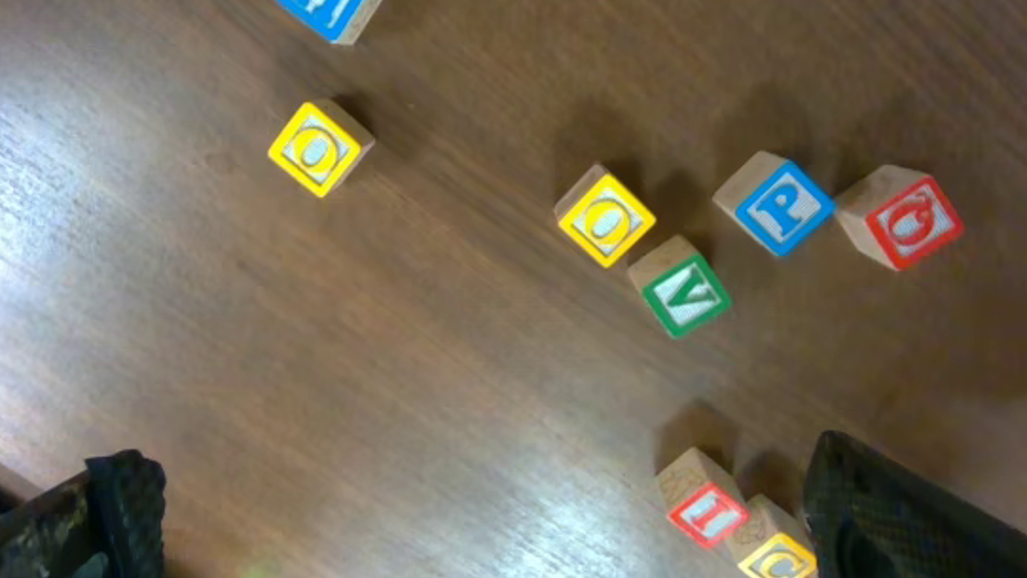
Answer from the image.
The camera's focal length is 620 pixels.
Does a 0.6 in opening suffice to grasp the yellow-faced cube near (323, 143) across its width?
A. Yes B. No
B

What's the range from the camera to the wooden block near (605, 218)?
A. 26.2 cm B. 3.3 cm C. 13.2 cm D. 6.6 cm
A

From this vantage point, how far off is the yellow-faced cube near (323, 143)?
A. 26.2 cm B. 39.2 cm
A

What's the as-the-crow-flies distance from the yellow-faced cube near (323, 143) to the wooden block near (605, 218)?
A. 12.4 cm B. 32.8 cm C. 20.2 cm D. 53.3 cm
A

